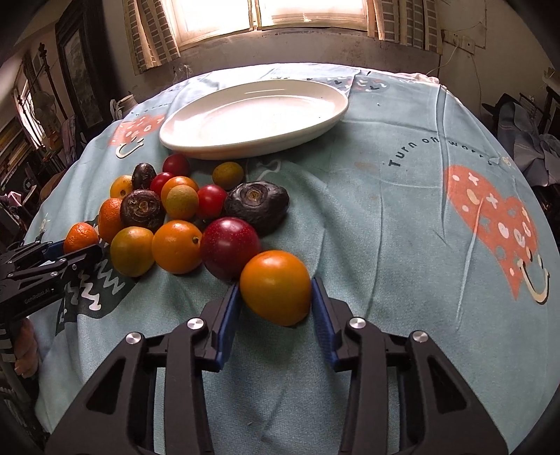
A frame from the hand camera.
### How far does the smooth orange fruit near (275,287) sit from the spot at (437,98) (centimetres)? Return JSON.
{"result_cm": 44.8}

### Which one is more in the foreground, the spot at (195,251) or the smooth orange fruit near (275,287)? Return JSON.
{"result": "smooth orange fruit near (275,287)"}

### Compared with the white plate near (256,119), is the spot at (294,214) farther from the camera? Return JSON.
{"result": false}

### How far is the spot at (337,341) from me, looking through this camera (centimetres)? Return JSON.
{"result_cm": 7.1}

### Can you tell me whether the spot at (437,98) or the spot at (182,210) is closer to the camera? Return JSON.
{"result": "spot at (182,210)"}

### The white plate near (256,119) from the spot at (182,210), distance (centimetres)? Return JSON.
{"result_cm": 18.8}

### depth from camera for the spot at (432,146)
(Unit: centimetres) Return JSON.
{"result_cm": 18.8}

